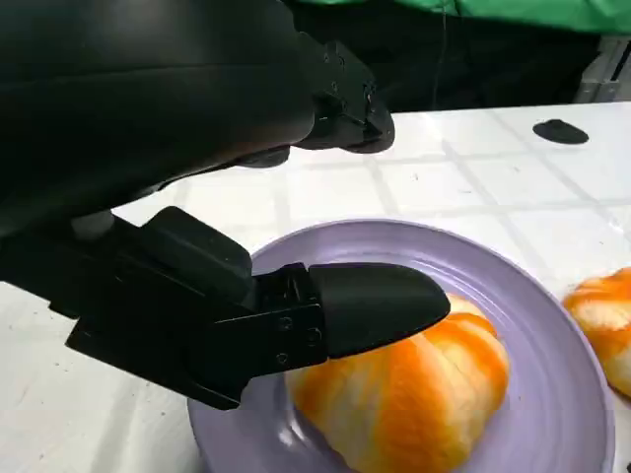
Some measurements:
Tell which is farther away: the spot at 52,406 or the spot at 541,55.
Answer:
The spot at 541,55
Find out if the spot at 474,299 is farther than 100 mm from the camera
Yes or no?
Answer:
Yes
The spot at 507,22 — depth?
Answer:
630 mm
Figure out the depth difference between the spot at 600,351 and the closer spot at 248,420
Answer:
33 mm
